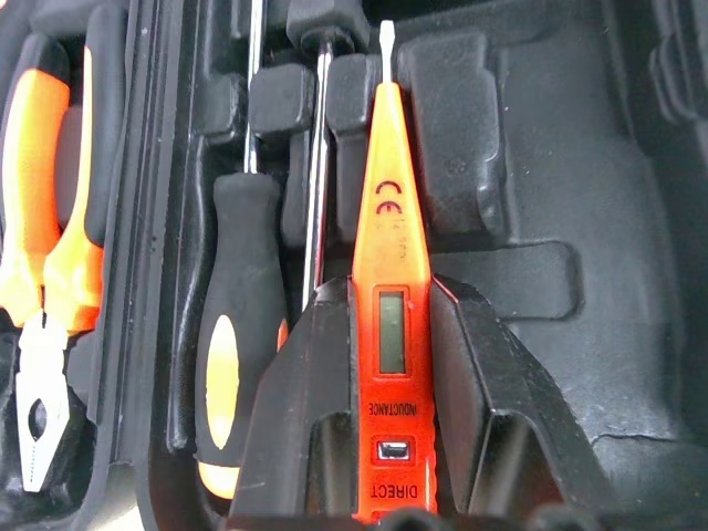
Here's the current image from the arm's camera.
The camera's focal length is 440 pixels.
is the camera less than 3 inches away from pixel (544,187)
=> No
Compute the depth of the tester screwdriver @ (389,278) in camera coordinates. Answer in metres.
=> 0.091 metres
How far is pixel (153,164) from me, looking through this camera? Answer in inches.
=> 4.7 inches
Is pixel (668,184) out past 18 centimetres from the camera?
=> No
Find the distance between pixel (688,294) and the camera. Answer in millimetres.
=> 93 millimetres
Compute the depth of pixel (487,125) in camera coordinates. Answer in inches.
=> 3.9 inches
